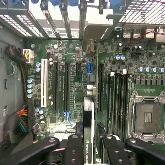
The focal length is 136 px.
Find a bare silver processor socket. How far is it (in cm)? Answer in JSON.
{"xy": [148, 116], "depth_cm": 26.0}
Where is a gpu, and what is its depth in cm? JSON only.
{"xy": [88, 127], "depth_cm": 13.2}
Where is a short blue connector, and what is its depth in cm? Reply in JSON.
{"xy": [89, 67], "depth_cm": 24.9}
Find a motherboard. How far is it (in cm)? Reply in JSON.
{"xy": [77, 51], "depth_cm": 25.2}
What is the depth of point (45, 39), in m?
0.25
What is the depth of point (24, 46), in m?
0.25
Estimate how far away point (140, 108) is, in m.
0.26
